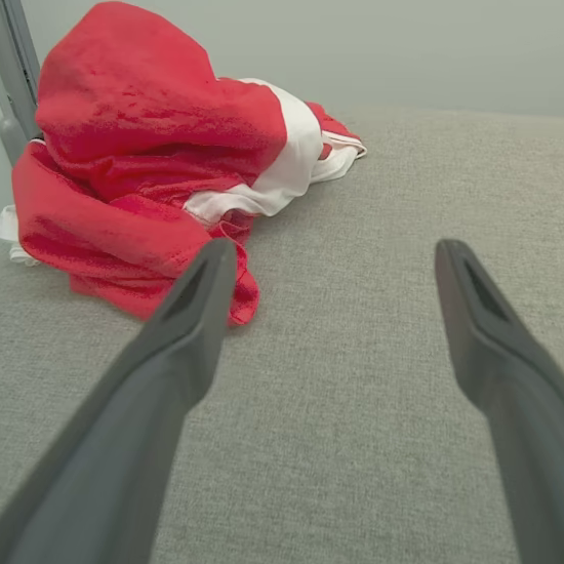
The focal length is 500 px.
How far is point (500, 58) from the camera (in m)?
0.75
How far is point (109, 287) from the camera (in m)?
0.27
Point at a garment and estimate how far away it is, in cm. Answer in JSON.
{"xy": [145, 152], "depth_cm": 27.6}
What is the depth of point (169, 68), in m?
0.27
